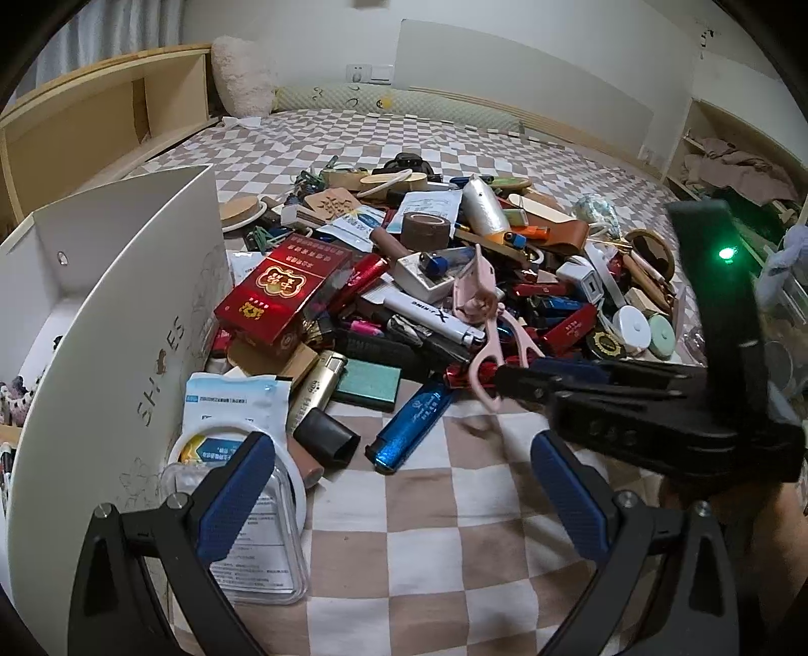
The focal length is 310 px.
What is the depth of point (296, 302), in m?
0.179
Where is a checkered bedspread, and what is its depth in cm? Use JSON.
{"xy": [450, 554], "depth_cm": 13.6}
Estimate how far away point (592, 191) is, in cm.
60.8
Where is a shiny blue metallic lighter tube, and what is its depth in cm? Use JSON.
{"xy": [410, 424], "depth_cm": 18.5}
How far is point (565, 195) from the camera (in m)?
0.537
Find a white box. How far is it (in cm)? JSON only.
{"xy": [141, 283], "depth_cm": 10.3}
